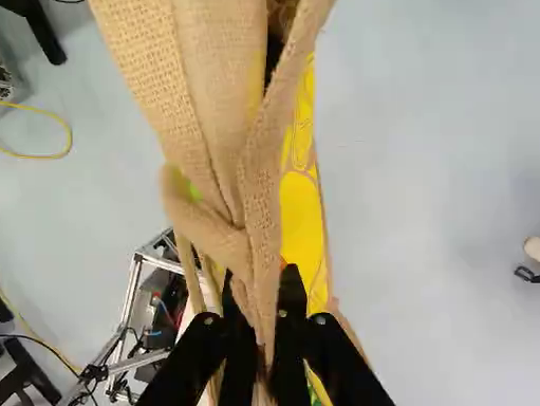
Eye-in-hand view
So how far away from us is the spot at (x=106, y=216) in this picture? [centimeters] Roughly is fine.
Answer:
Roughly 117 centimeters.
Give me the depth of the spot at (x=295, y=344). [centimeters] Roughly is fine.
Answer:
Roughly 11 centimeters.
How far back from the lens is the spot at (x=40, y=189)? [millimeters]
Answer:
Roughly 1145 millimeters.
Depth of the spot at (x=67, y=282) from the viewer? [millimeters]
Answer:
Roughly 1249 millimeters.
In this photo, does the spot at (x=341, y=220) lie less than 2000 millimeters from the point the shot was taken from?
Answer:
Yes.
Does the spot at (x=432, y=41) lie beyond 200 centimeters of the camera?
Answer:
No.
